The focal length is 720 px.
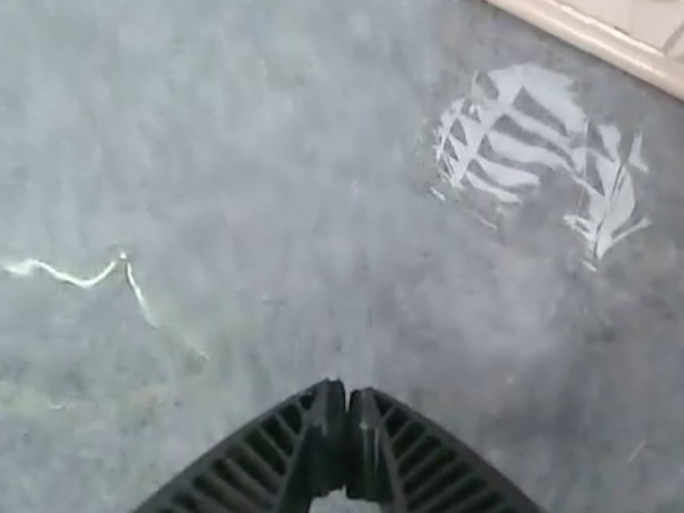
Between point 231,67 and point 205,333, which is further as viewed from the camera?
point 231,67

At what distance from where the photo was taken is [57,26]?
0.20 metres

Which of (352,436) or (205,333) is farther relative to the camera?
(205,333)

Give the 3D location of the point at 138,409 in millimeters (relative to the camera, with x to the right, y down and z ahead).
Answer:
(-45, 34, 161)

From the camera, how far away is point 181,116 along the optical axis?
18.6 centimetres

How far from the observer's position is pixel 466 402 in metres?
0.15

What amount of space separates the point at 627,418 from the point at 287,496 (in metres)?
0.09

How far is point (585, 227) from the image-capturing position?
16.7 centimetres

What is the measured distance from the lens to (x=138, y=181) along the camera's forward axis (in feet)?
0.59

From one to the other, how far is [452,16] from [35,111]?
0.361 feet

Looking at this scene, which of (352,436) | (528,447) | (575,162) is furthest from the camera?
(575,162)

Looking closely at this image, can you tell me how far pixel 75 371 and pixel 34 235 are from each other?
0.04 m

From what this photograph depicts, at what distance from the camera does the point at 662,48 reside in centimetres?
17.1

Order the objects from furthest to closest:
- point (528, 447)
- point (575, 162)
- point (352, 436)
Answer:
point (575, 162)
point (528, 447)
point (352, 436)

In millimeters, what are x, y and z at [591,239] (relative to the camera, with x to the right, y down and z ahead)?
(58, -4, 166)

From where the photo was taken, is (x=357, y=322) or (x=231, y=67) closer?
(x=357, y=322)

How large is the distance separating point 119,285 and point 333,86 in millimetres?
72

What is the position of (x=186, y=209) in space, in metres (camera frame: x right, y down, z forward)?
(-0.038, -0.011, 0.177)

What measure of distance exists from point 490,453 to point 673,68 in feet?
0.34

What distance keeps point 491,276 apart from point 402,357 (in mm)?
28

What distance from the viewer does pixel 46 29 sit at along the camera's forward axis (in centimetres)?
19.9

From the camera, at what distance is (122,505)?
0.507ft

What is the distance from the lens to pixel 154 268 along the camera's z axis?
0.567 ft
